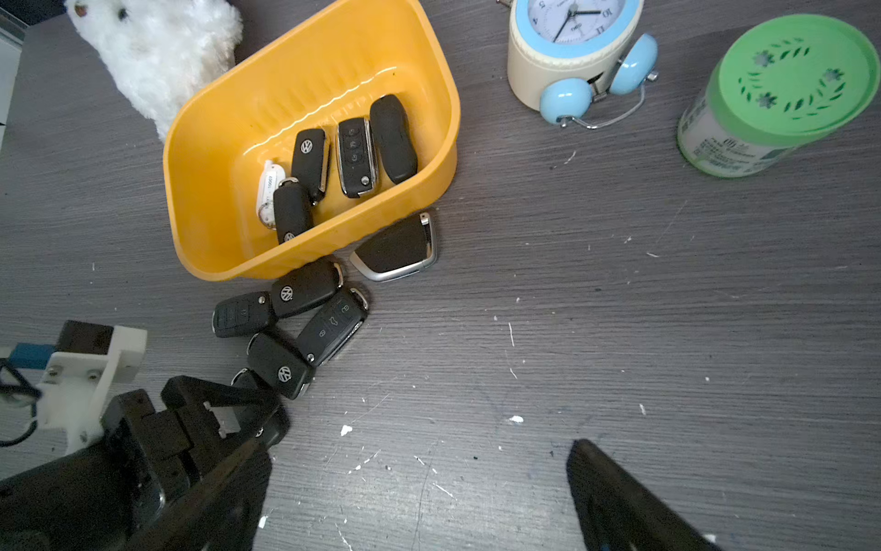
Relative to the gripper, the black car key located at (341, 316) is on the left.
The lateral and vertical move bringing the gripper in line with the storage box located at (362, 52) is 2.4 inches left and 5.2 inches up.
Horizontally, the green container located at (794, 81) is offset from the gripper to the right.
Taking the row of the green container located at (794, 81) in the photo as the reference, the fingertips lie below it.
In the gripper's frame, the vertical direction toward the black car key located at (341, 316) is down.
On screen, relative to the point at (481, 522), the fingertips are higher.
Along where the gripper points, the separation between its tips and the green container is 5.0 inches.
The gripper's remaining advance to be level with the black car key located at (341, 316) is 6.0 inches.
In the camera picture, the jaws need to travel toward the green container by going up.
